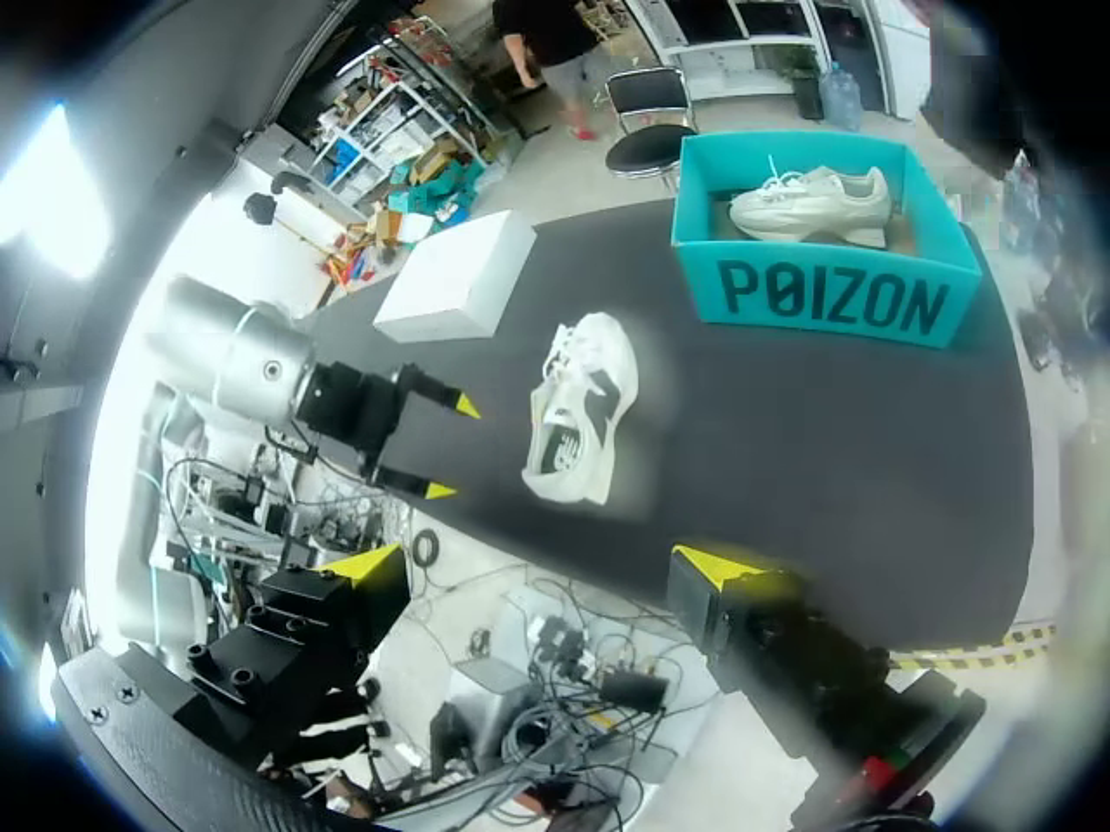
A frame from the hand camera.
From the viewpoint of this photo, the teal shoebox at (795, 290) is 0.34 metres away.
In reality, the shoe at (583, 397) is 0.12 metres wide.
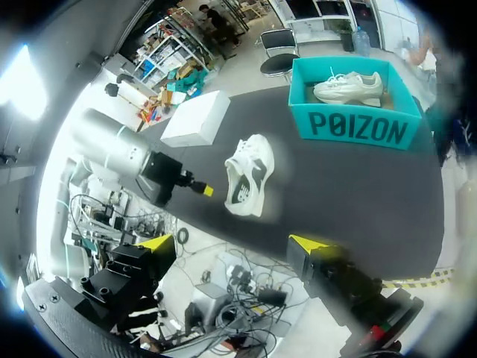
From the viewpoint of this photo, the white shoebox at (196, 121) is 0.70 metres away.
